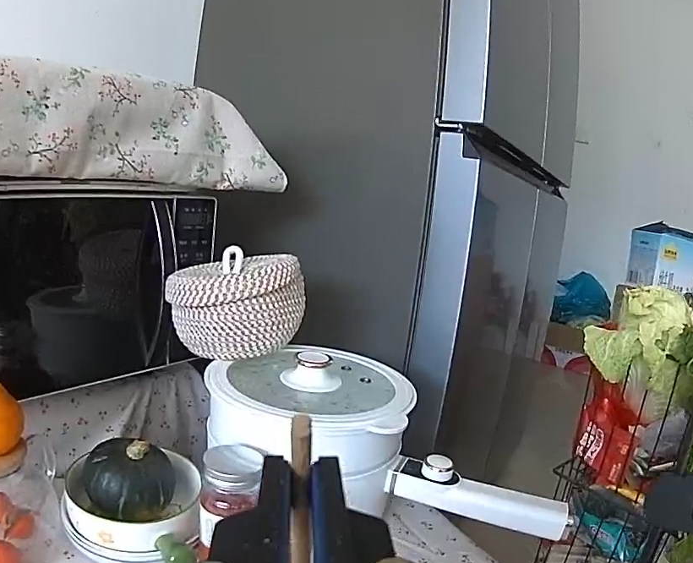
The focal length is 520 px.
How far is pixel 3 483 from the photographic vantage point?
37.8 centimetres

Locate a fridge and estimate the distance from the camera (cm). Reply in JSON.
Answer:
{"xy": [364, 147], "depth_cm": 79.6}

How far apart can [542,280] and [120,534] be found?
1119mm

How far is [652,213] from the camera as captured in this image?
97.29 inches

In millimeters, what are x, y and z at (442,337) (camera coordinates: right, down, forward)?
(141, 80, 749)

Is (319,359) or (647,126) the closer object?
(319,359)

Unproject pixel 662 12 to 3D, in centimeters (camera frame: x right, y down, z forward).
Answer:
(184.9, -160.2, 230.7)

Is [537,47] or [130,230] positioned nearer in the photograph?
[130,230]

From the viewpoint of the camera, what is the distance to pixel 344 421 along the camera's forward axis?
476mm

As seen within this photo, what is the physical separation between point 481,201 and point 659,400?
1.224 ft

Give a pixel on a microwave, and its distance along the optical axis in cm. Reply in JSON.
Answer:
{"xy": [44, 300], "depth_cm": 53.1}

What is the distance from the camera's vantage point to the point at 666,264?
112.6 centimetres

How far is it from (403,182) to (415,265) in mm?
124

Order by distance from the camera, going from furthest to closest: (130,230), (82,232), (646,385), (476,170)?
(476,170)
(130,230)
(82,232)
(646,385)

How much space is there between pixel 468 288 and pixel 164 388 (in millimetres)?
481

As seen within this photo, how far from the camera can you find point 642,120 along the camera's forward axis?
2457 mm

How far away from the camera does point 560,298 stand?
2.59 m

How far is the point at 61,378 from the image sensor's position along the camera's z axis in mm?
568

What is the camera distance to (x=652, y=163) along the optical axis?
244.9 cm

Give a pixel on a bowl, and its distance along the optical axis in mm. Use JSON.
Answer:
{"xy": [132, 536], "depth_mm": 412}
